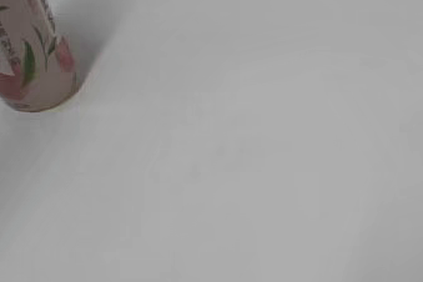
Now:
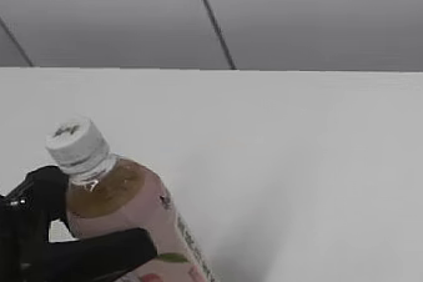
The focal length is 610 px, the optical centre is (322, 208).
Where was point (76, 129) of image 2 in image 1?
out of view
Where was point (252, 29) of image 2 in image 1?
out of view
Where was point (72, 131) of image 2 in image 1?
out of view
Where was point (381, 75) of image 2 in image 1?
out of view
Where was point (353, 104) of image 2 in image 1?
out of view
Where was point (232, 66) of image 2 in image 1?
out of view
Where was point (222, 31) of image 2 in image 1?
out of view
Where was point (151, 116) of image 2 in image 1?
out of view
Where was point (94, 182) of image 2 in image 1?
out of view
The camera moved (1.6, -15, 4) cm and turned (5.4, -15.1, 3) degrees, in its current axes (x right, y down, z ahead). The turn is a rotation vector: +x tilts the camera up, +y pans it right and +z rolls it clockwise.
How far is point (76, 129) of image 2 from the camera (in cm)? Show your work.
Same point in image 1: out of view, so can't triangulate
Depth by eye ~ 36.0 cm
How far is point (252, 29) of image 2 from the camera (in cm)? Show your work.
Same point in image 1: out of view, so can't triangulate
Depth by eye ~ 78.0 cm
